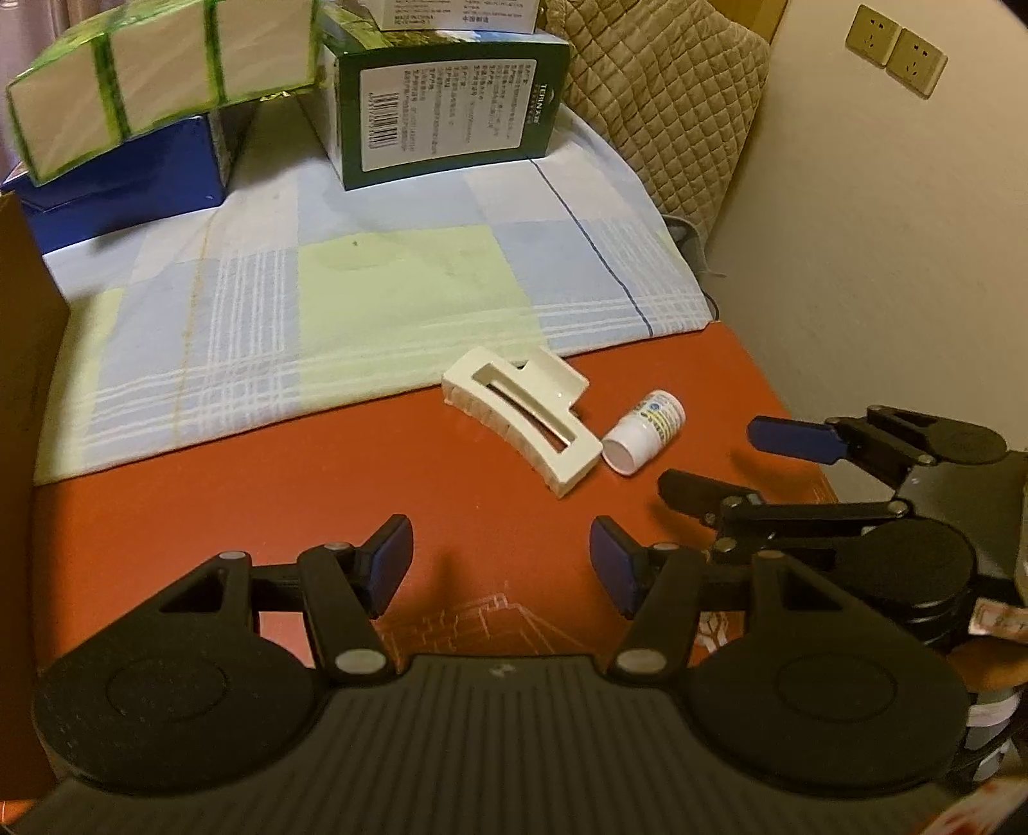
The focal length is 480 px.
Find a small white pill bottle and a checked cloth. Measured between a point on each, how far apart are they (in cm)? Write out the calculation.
Small white pill bottle: pixel (644, 431), depth ~ 24.1 cm
Checked cloth: pixel (322, 309), depth ~ 28.3 cm
Offset across the image ~ 20.2 cm
Depth offset = 28.3 - 24.1 = 4.2 cm
Distance = sqrt(offset across the image**2 + depth offset**2) = sqrt(20.2**2 + 4.2**2) = 20.6 cm
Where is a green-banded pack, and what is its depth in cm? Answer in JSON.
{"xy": [161, 84], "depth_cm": 21.8}
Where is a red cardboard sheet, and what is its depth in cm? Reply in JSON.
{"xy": [257, 489], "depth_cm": 21.9}
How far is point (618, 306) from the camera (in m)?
0.321
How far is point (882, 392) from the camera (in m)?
0.595
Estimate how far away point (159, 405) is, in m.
0.229
